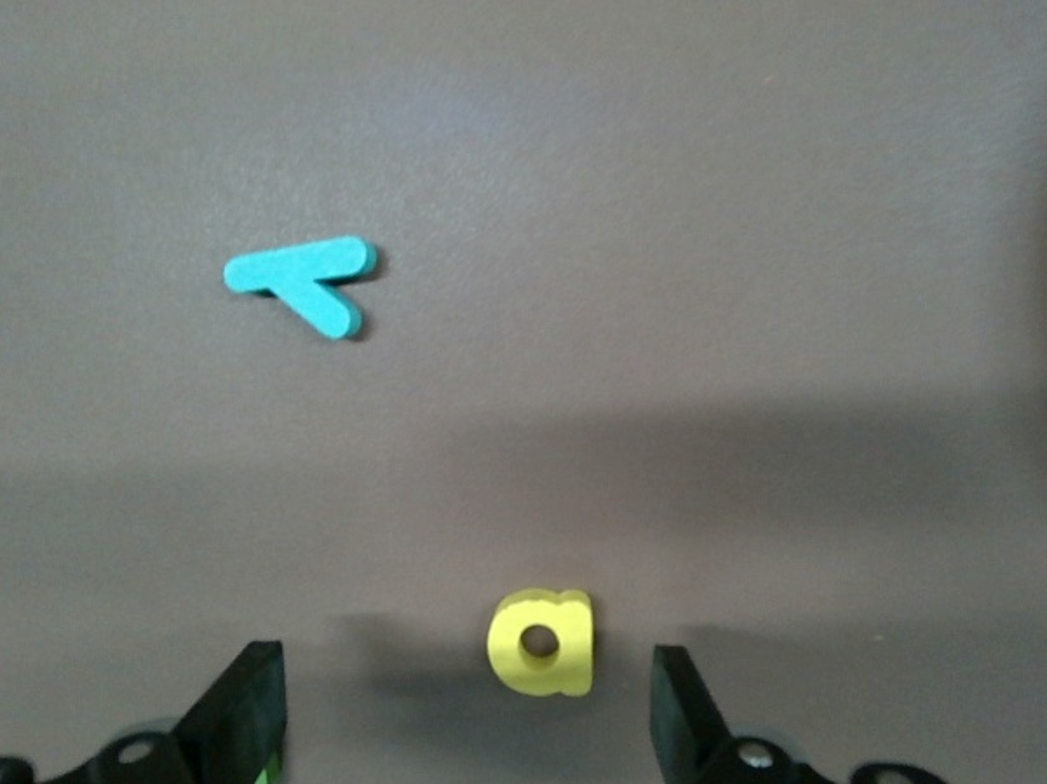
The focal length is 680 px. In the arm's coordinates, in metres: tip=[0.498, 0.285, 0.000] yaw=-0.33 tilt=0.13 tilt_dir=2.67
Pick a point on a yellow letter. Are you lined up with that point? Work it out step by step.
Yellow letter: at (561, 671)
Where the gripper would land: (478, 654)
Gap right in the picture: about 0.021 m
Gap up in the picture: about 0.000 m
Picture right, in the arm's axes = (cos(yaw), sin(yaw)) = (cos(-0.33), sin(-0.33)) = (0.946, -0.324)
Picture up, in the arm's axes = (-sin(yaw), cos(yaw)) = (0.324, 0.946)
Move = gap right * picture right + gap up * picture up = 0.021 * (0.946, -0.324) + 0.000 * (0.324, 0.946) = (0.020, -0.007) m
New position = tip + move = (0.498, 0.285) + (0.020, -0.007) = (0.518, 0.278) m
Distance to move = sqrt(0.020^2 + (-0.007)^2) = 0.021 m
Lined up (within 0.02 m)? 0.021 >= 0.02, so no
